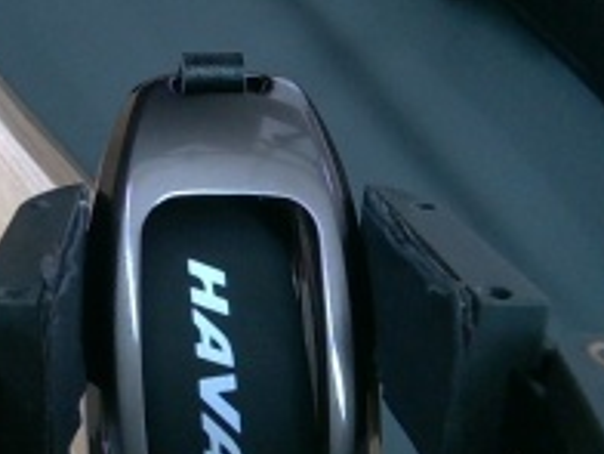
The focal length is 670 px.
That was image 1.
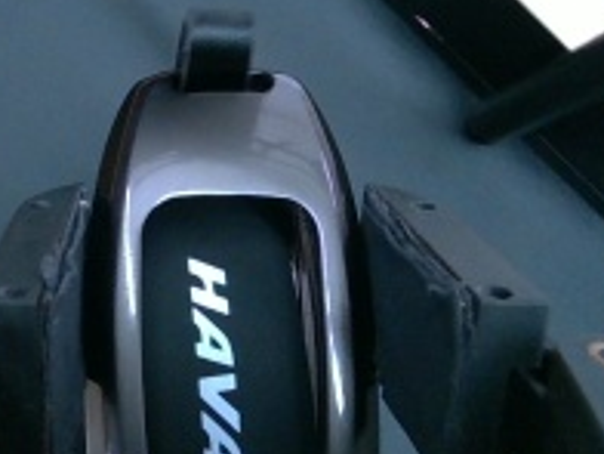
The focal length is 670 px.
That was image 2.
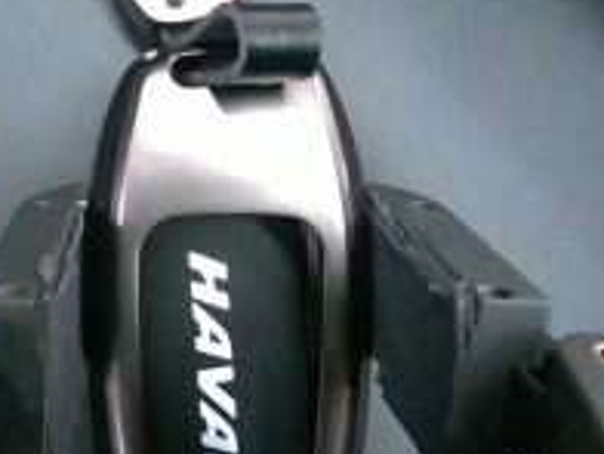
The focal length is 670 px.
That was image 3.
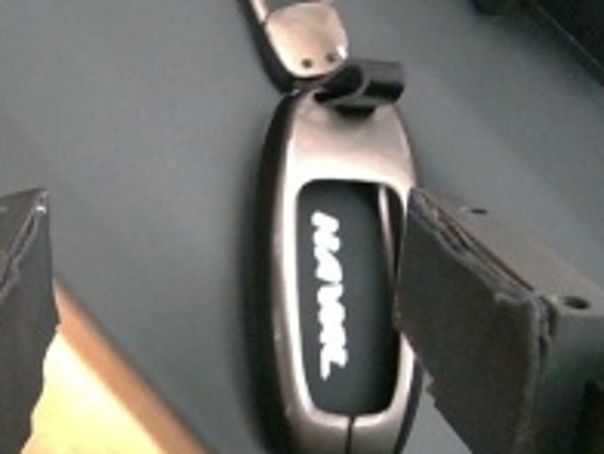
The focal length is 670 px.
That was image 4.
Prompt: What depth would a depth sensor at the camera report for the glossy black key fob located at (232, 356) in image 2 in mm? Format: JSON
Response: {"result_mm": 83}

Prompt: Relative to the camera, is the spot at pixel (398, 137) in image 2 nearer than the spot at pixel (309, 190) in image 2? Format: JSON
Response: {"result": false}

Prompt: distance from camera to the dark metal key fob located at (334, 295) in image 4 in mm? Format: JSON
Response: {"result_mm": 158}

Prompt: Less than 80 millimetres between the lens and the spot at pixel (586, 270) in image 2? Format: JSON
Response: {"result": false}

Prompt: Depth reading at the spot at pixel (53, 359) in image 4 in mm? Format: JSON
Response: {"result_mm": 150}

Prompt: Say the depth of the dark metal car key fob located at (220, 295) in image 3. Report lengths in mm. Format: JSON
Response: {"result_mm": 85}

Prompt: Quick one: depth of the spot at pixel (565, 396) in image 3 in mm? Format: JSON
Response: {"result_mm": 68}

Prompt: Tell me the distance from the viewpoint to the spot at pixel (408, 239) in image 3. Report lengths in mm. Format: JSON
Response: {"result_mm": 84}

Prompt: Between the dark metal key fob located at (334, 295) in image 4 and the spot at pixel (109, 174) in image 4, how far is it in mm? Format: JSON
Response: {"result_mm": 61}

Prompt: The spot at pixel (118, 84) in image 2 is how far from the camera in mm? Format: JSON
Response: {"result_mm": 168}

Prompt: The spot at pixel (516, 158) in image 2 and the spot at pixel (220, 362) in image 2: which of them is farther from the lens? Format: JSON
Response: {"result": "spot at pixel (516, 158) in image 2"}

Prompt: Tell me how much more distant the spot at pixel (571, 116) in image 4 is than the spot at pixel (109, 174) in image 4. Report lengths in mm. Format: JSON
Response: {"result_mm": 37}

